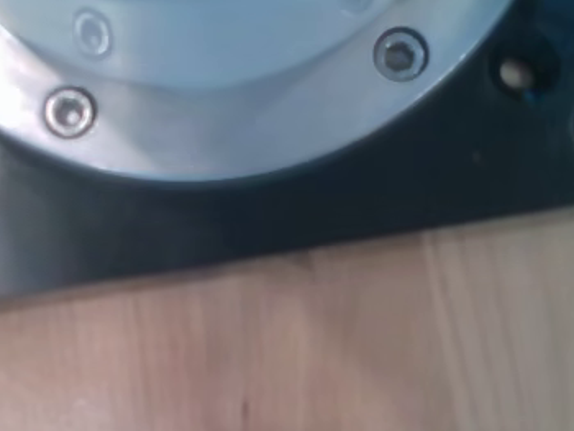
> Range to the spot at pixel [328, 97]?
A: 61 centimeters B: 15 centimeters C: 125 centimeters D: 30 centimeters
B: 15 centimeters
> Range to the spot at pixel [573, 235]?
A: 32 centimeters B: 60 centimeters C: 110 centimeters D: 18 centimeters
D: 18 centimeters
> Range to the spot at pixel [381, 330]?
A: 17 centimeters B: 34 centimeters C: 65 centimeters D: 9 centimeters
A: 17 centimeters
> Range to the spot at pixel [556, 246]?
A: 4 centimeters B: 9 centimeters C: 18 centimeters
C: 18 centimeters
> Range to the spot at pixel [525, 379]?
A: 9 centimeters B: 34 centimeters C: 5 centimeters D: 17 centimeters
D: 17 centimeters
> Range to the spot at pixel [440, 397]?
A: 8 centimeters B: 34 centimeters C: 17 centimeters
C: 17 centimeters
